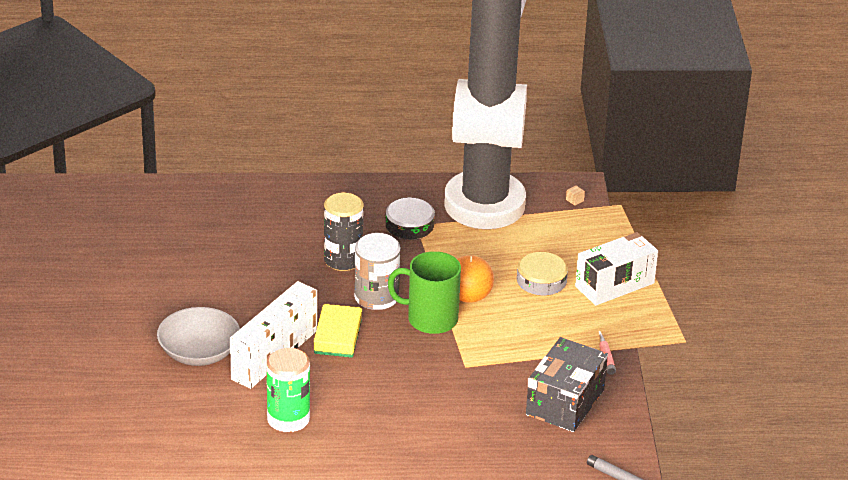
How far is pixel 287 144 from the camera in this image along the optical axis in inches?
217.83

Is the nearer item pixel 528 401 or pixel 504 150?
pixel 528 401

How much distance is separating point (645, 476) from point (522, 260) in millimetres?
518

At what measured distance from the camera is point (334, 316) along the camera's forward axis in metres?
3.661

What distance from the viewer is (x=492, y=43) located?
372.6cm

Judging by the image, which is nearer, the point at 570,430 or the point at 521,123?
the point at 570,430

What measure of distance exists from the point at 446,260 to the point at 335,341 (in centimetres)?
23.1

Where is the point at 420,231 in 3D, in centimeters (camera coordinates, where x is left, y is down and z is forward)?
(0.6, -1.5, 386.4)

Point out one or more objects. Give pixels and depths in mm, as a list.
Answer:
- bowl (197, 335): 3647 mm
- can (376, 270): 3666 mm

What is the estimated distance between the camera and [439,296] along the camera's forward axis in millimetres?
3628

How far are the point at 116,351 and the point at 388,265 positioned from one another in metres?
0.462

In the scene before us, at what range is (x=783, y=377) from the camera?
16.003 ft

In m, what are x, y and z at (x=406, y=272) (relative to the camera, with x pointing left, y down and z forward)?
(0.029, 0.053, 3.656)

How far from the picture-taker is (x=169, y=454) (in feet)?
11.236

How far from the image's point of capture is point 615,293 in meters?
3.756

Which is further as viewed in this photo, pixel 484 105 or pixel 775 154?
pixel 775 154

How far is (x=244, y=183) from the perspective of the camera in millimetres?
3997

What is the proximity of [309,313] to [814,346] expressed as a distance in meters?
1.705
